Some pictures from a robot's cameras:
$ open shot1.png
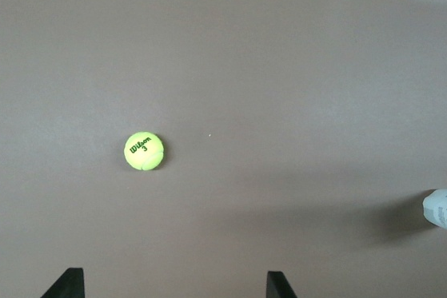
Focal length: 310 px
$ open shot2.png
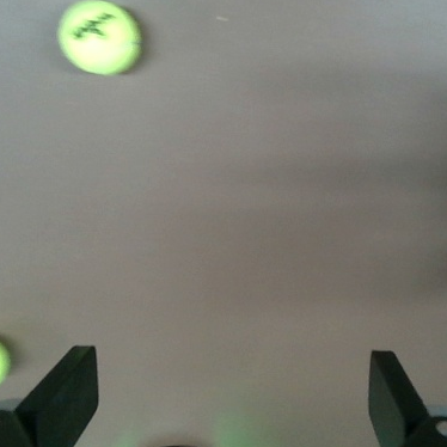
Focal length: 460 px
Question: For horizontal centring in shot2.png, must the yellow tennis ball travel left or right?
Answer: right

